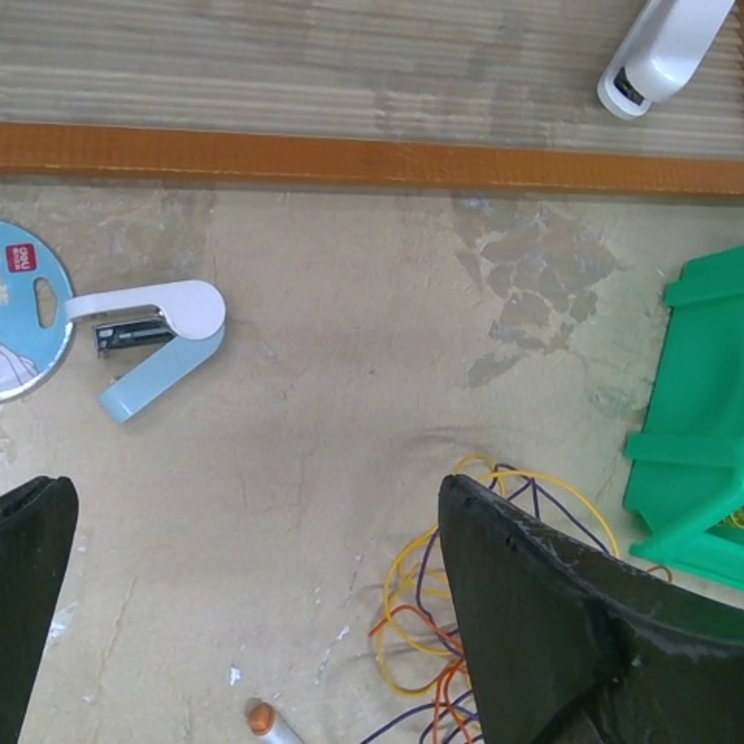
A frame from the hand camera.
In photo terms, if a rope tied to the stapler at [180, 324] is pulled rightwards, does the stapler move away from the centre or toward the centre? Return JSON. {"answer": "toward the centre"}
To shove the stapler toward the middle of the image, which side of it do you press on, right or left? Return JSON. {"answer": "left"}
